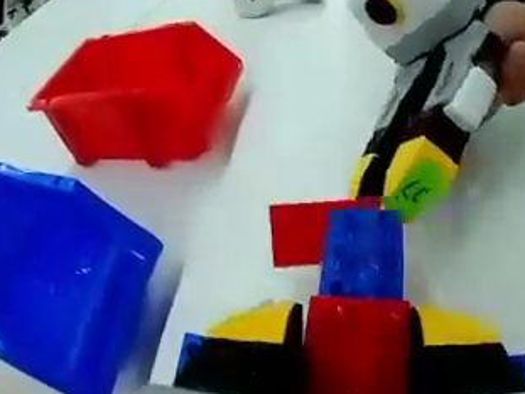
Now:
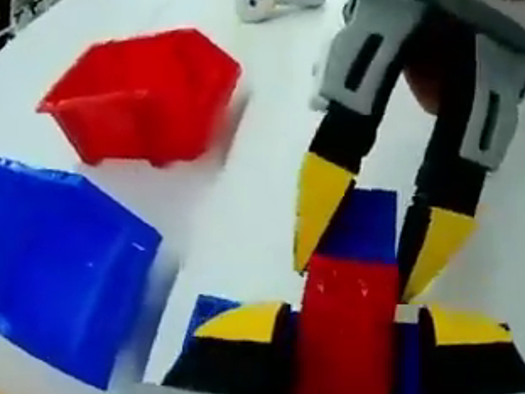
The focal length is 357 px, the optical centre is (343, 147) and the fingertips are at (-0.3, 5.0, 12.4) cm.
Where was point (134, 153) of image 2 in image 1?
[130, 153]
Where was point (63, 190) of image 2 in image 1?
[55, 194]
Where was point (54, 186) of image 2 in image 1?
[46, 191]
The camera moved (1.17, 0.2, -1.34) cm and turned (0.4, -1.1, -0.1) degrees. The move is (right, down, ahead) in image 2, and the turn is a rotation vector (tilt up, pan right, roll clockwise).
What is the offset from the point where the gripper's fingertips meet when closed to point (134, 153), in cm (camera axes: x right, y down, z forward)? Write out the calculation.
In image 1: (130, 153)
Lens distortion: too large to triangulate
Depth ≈ 28.6 cm
Right of the camera ≈ -19.2 cm
Down from the camera ≈ 0.5 cm
Offset = (right, down, depth) − fingertips = (-19.2, 0.5, 28.6) − (-0.3, 5.0, 12.4) = (-18.9, -4.5, 16.2) cm
Is that point where the fingertips would close? no
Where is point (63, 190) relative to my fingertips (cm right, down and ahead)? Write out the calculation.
In image 1: (55, 194)
Lens distortion: too large to triangulate
Depth ≈ 17.7 cm
Right of the camera ≈ -18.2 cm
Down from the camera ≈ 2.7 cm
Offset = (right, down, depth) − fingertips = (-18.2, 2.7, 17.7) − (-0.3, 5.0, 12.4) = (-17.9, -2.3, 5.3) cm
Is that point where the fingertips would close? no
